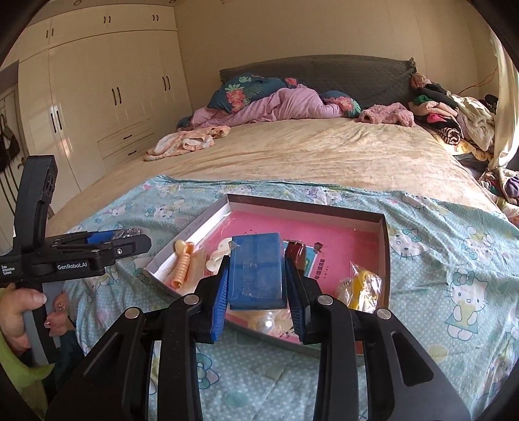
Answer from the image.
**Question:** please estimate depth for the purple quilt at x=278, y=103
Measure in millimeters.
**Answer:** 1310 millimeters

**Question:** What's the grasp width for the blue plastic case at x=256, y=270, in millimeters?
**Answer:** 29 millimeters

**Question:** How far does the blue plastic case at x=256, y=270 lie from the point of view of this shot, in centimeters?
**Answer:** 10.0 centimeters

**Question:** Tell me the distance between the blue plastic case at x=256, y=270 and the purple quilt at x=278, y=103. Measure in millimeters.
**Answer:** 1478 millimeters

